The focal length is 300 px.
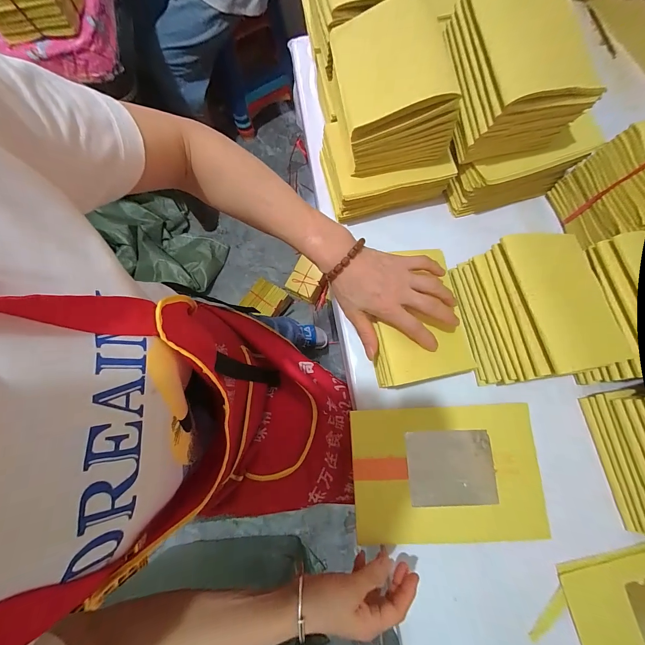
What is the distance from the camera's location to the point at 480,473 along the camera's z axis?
36.5 cm

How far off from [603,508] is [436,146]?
500 millimetres

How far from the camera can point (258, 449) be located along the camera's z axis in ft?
1.486

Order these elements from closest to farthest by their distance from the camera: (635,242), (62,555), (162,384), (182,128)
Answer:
(62,555) < (162,384) < (182,128) < (635,242)

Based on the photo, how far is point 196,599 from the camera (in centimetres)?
29.5

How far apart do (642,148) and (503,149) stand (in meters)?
0.137

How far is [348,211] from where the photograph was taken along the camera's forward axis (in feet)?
1.417

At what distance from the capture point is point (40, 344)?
0.510 feet

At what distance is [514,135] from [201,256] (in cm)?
126.7

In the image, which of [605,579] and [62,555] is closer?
[62,555]

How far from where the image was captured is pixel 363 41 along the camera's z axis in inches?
15.13

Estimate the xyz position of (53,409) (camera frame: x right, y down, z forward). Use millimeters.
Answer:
(-142, 47, 157)

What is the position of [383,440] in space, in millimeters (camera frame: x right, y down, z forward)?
(79, 154, 378)

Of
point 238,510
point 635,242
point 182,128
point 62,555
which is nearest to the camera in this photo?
point 62,555

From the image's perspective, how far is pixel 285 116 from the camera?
1.600 metres

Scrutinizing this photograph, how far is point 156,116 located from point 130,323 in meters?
0.206

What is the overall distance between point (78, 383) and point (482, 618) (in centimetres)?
50.6

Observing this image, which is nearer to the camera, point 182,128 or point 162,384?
point 162,384

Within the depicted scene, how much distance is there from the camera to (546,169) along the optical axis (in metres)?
0.393

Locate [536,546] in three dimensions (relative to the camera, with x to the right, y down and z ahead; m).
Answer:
(0.275, 0.288, 0.371)

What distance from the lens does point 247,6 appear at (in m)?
1.027

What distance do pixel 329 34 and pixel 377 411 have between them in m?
0.483

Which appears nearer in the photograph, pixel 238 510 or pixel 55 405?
pixel 55 405
